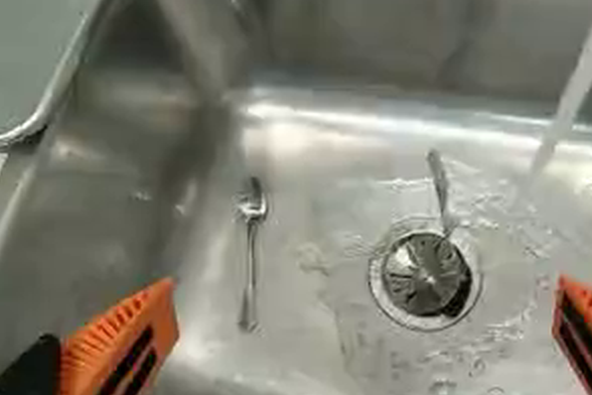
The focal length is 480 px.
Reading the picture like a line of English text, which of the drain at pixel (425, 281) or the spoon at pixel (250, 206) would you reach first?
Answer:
the spoon
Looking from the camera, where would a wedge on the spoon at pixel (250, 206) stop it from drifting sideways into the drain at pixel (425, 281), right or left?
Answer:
right
